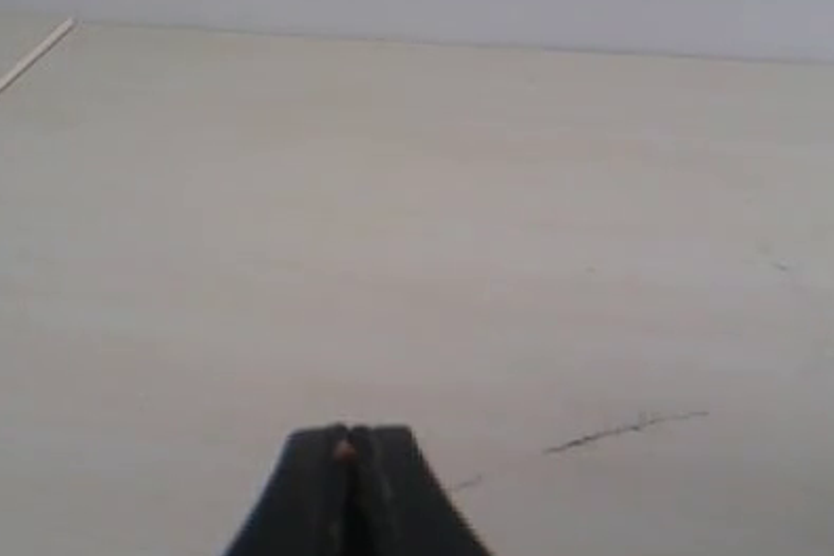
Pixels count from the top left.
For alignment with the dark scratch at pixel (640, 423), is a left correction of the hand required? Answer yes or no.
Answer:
no
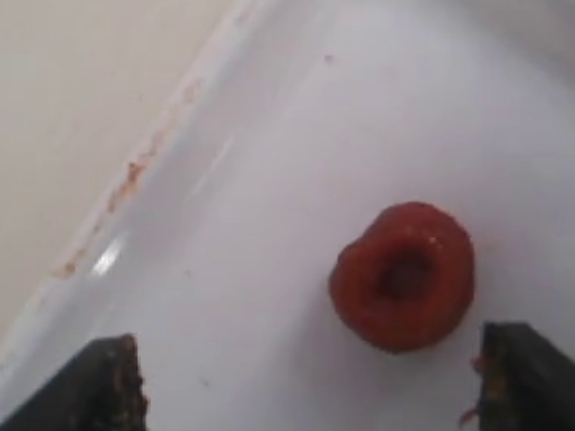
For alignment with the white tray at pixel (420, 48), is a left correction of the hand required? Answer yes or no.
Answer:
no
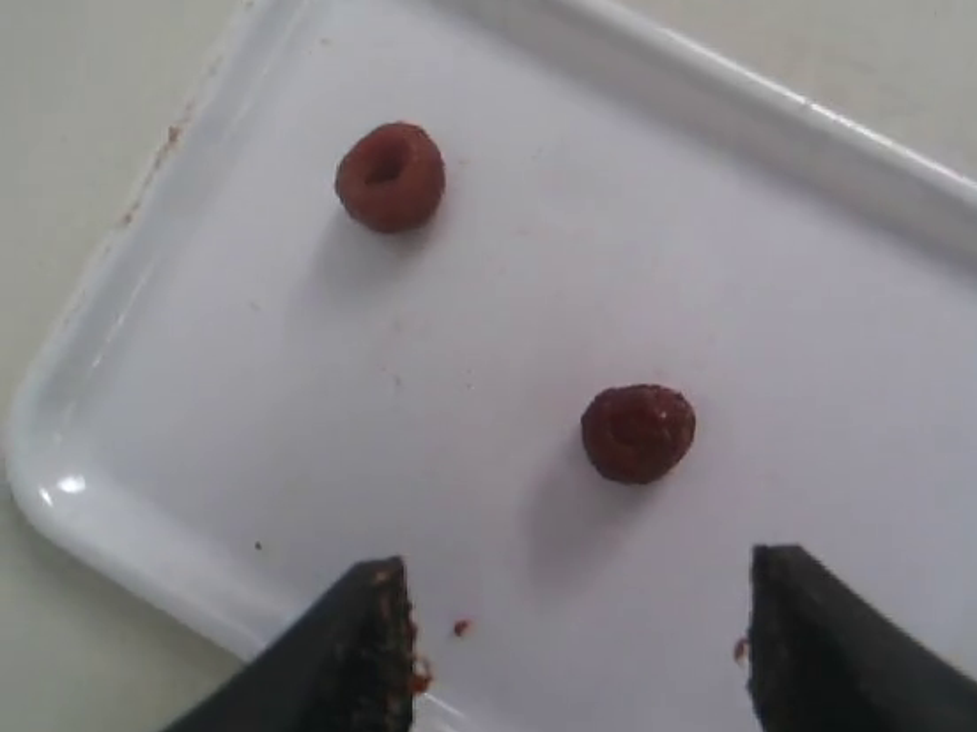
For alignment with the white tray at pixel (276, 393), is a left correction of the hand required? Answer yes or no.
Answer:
yes
